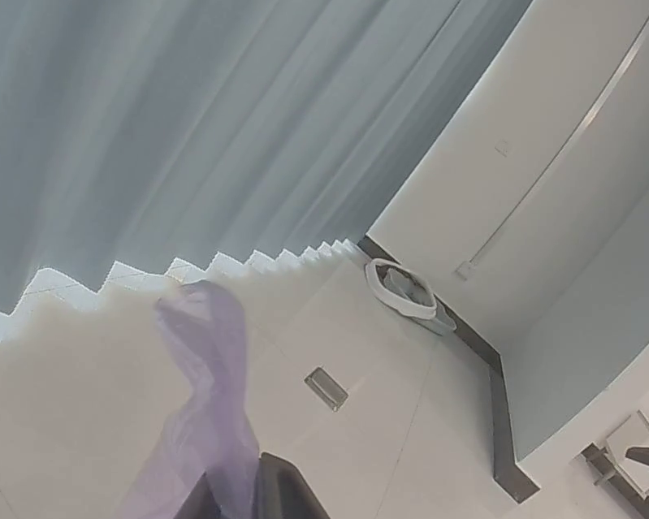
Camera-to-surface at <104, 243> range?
0.72 m
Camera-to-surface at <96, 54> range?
0.41 m
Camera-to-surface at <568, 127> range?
1.94 m
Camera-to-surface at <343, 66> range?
0.95 m
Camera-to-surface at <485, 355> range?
2.22 m
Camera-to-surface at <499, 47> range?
1.88 m
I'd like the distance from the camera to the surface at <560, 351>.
1.66 m
